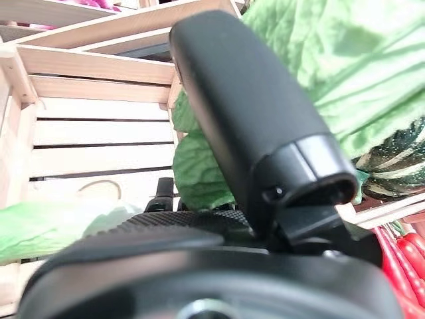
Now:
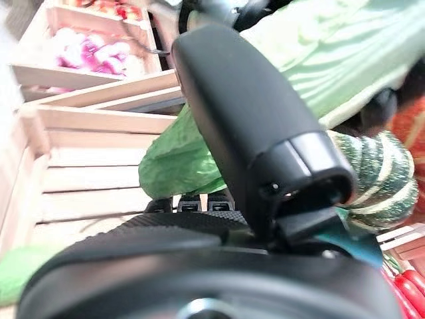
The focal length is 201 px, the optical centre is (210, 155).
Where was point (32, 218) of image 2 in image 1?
[26, 174]
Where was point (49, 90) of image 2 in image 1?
[29, 27]
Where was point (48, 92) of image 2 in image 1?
[28, 29]
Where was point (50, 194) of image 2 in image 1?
[42, 149]
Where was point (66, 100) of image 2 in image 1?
[50, 39]
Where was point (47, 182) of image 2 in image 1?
[37, 136]
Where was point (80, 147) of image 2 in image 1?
[71, 97]
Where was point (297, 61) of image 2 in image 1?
out of view
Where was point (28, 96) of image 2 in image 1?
[5, 35]
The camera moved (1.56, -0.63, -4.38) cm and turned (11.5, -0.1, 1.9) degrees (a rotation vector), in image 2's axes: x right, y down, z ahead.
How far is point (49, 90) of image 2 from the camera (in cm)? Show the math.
In image 1: (29, 27)
Lens distortion: small
With the camera's turn undone = (29, 27) rotated by (-11.5, 0.1, -1.9) degrees = (43, 83)
Disparity in y = 83 - 90 = -7 px, too small to triangulate
Depth: about 55.8 cm
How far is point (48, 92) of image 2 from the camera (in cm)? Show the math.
In image 1: (28, 29)
Lens distortion: small
With the camera's turn undone = (28, 29) rotated by (-11.5, 0.1, -1.9) degrees = (42, 85)
Disparity in y = 85 - 92 = -7 px, too small to triangulate
Depth: about 56.3 cm
